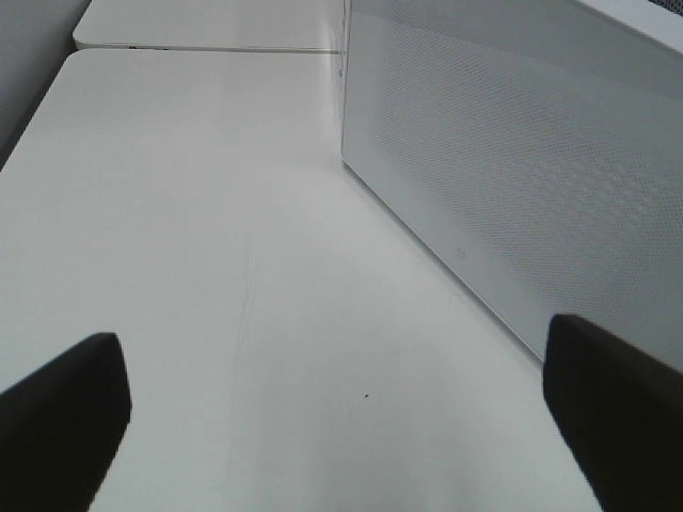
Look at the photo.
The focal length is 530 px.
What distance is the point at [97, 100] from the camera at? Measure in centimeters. It's about 61.1 cm away.
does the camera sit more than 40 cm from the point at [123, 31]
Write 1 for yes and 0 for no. 1
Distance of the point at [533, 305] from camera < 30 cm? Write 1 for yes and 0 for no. 0
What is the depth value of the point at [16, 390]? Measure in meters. About 0.092 m.
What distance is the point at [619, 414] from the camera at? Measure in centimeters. Close to 9.5 cm.
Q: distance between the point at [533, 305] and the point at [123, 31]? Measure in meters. I get 0.632 m.
